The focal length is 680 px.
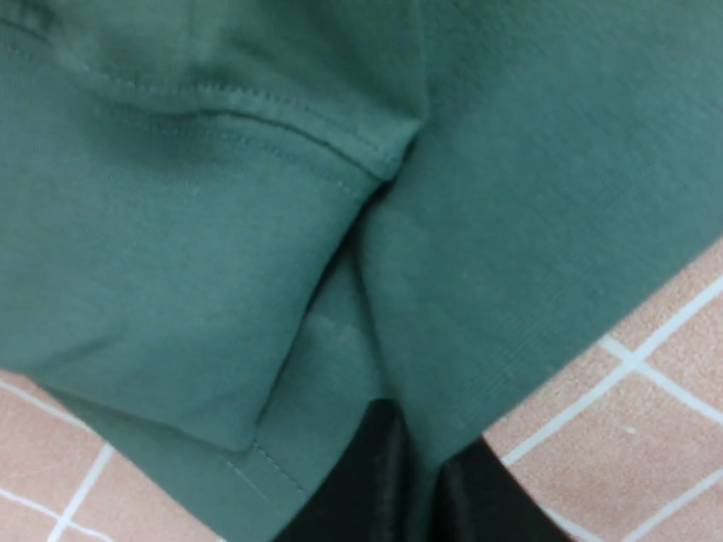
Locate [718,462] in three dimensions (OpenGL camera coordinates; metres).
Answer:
(0.078, -0.042, -0.145)

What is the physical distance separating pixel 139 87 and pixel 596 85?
70 millimetres

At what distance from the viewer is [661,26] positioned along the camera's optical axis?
0.090 meters

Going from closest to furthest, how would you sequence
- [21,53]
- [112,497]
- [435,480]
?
[435,480], [21,53], [112,497]

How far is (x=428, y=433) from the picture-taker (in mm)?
103

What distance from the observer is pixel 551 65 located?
0.312 feet

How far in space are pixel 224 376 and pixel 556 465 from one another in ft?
0.254

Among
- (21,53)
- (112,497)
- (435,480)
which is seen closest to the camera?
(435,480)

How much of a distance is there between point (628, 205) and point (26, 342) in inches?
4.44

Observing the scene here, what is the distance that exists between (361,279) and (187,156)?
3.6 cm

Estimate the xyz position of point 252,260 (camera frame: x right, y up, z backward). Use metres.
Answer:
(-0.019, 0.002, -0.119)

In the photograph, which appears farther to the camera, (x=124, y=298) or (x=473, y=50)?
(x=124, y=298)

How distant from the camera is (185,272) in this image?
4.80 inches

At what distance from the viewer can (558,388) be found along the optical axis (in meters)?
0.141

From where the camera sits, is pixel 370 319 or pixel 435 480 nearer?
pixel 435 480

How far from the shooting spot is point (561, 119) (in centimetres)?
9.7

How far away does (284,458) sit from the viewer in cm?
14.6

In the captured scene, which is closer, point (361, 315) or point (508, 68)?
point (508, 68)

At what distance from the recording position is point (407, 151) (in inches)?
4.31

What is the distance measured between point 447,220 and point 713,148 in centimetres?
3.9

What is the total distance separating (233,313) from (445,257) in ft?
0.134

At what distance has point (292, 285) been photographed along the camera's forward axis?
4.79 inches

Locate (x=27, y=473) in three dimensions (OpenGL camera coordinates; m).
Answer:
(-0.086, -0.052, -0.181)
